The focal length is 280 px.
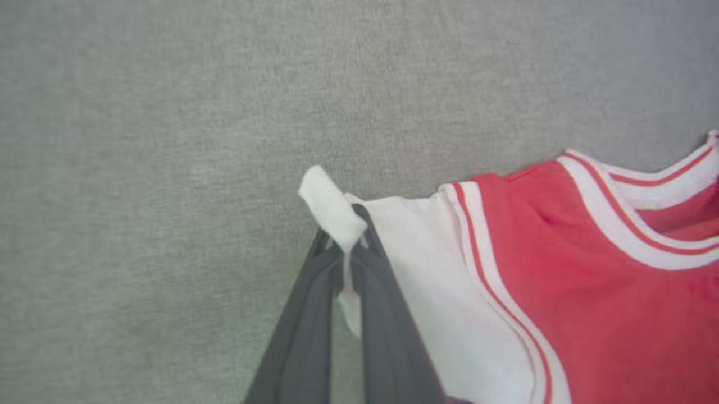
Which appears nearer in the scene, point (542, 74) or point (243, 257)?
point (243, 257)

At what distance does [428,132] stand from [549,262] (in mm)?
92

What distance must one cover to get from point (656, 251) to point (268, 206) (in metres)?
0.211

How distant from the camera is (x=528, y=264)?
5.43 inches

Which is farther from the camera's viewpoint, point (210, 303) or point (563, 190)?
point (563, 190)

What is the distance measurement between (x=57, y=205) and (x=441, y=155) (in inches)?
7.60

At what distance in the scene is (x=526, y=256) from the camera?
0.138 m

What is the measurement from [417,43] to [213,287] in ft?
0.558

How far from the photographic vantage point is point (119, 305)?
0.398 ft

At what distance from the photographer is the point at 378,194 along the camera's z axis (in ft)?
0.463

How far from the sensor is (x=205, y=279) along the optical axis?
12.7cm

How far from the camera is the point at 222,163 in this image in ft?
0.445

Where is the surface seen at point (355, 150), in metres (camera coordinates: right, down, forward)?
(-0.001, -0.022, 0.144)

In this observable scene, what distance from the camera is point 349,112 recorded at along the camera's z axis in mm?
147

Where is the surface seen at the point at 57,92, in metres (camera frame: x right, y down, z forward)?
(-0.155, -0.052, 0.134)

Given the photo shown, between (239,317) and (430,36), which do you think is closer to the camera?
(239,317)

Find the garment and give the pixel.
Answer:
(589, 313)

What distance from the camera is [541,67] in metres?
0.167
